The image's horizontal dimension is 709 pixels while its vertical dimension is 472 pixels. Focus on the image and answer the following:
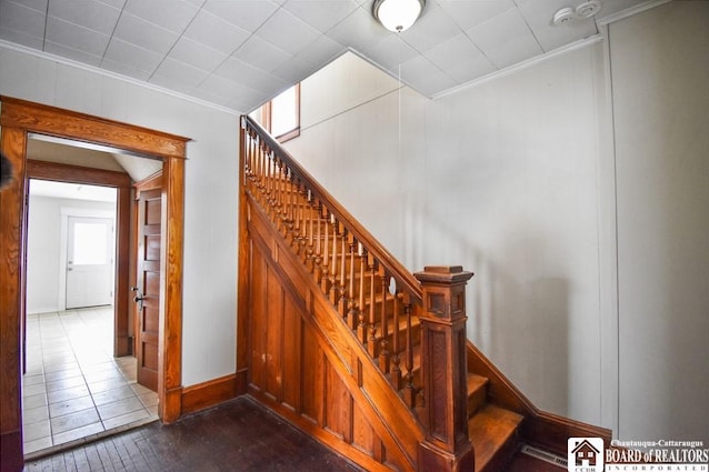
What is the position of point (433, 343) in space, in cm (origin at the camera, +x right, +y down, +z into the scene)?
(42, 57, 167)

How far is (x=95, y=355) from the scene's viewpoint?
4086 mm

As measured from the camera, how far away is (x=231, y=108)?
292 cm

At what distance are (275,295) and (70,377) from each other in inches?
106

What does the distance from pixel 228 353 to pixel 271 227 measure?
1257 mm

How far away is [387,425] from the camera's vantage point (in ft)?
6.12

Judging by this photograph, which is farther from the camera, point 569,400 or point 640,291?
point 569,400

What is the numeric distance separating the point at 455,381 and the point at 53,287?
8683 mm

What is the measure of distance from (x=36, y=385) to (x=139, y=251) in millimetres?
1663

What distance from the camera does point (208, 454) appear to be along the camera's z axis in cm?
212

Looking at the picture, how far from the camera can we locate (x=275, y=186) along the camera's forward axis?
9.14 feet

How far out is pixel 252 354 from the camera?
2959 millimetres

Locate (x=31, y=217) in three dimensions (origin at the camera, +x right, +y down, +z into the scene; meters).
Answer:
(-6.73, -0.40, 6.58)

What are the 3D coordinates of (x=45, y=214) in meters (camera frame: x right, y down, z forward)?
(-6.57, -0.45, 6.70)

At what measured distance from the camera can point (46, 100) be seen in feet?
6.68

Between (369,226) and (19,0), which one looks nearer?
(19,0)

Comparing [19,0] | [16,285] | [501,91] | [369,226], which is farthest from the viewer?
[369,226]

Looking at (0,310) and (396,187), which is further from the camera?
(396,187)

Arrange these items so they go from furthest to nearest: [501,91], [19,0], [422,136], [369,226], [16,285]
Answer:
[369,226] > [422,136] > [501,91] > [16,285] > [19,0]

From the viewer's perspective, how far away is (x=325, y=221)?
2463 mm

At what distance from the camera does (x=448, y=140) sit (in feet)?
8.86

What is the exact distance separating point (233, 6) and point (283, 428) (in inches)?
110

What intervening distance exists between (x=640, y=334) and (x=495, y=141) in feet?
5.03
